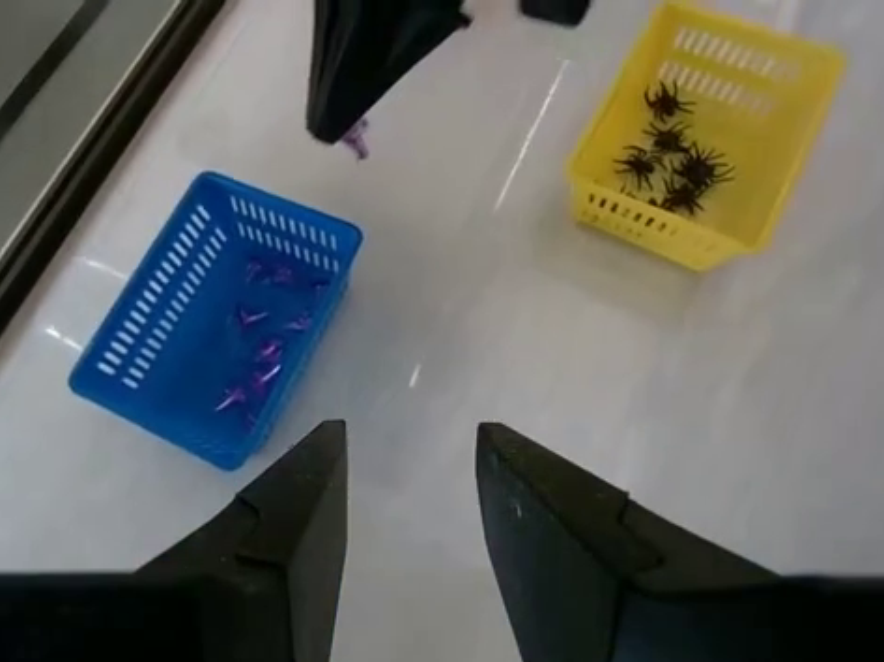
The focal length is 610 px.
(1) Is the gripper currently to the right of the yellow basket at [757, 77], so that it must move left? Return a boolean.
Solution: False
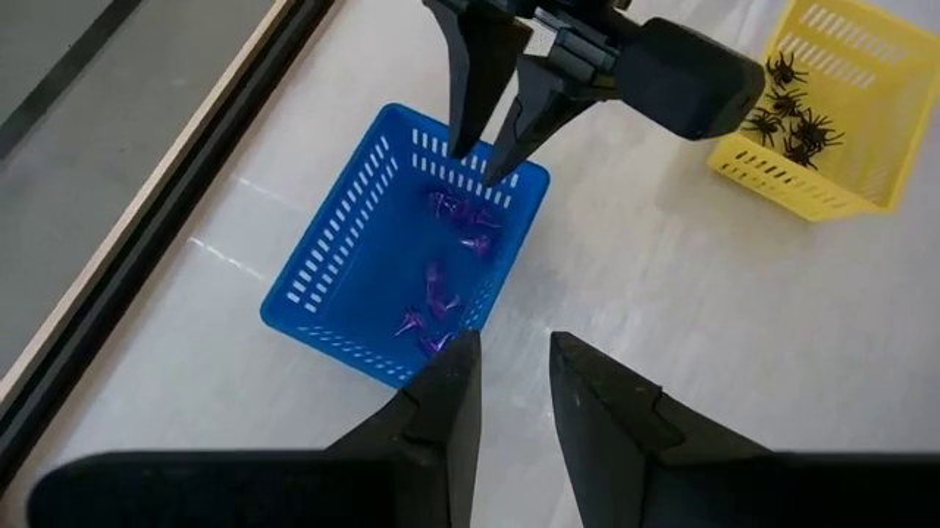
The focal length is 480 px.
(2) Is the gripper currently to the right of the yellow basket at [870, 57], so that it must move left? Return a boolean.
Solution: False
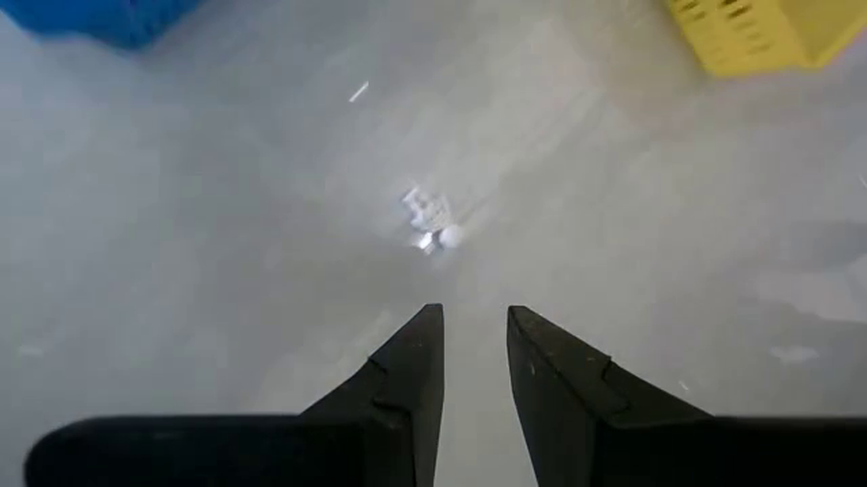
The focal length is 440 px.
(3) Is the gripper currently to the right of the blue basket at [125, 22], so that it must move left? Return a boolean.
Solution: True
